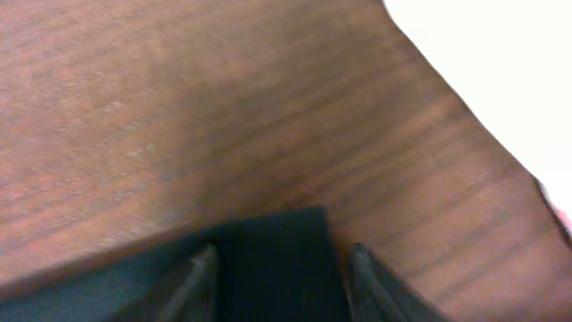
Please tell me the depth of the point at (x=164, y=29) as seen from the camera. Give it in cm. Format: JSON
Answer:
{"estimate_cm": 10.3}
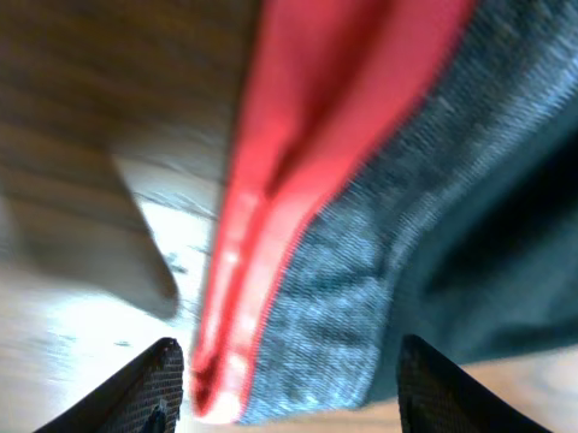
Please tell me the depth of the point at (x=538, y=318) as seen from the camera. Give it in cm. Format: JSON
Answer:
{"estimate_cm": 15.9}
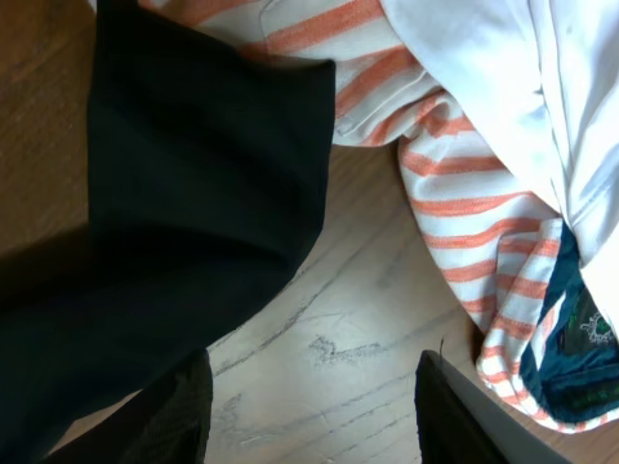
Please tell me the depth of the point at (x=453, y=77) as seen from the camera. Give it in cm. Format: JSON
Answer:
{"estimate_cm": 16.4}
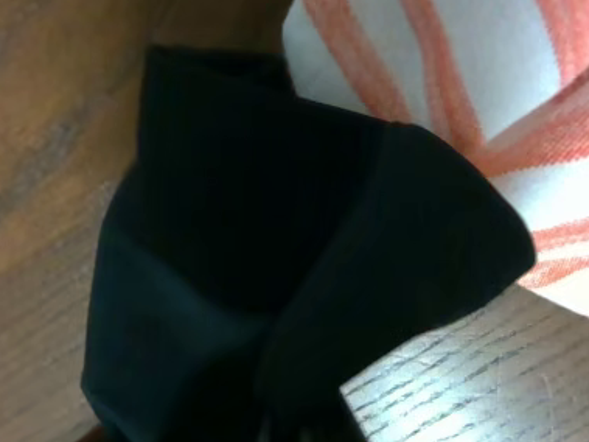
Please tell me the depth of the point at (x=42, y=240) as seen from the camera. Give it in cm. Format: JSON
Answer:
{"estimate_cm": 13.0}
